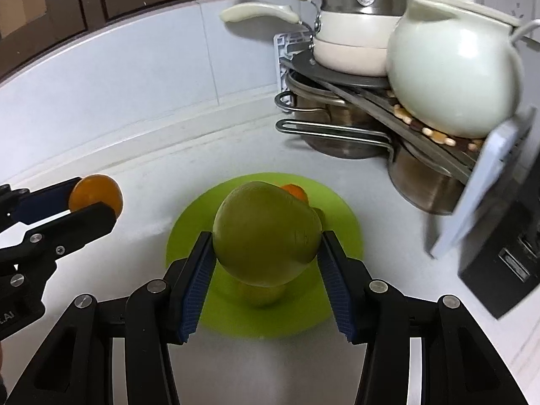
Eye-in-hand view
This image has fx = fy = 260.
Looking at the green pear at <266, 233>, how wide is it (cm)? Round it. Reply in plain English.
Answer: The green pear at <266, 233> measures 4 centimetres across.
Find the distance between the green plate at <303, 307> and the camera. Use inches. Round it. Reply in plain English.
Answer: The distance from the camera to the green plate at <303, 307> is 8 inches.
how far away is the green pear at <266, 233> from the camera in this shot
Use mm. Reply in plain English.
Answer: The green pear at <266, 233> is at a depth of 97 millimetres.
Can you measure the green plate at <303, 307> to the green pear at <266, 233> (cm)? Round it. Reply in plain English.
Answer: The real-world distance between the green plate at <303, 307> and the green pear at <266, 233> is approximately 16 centimetres.
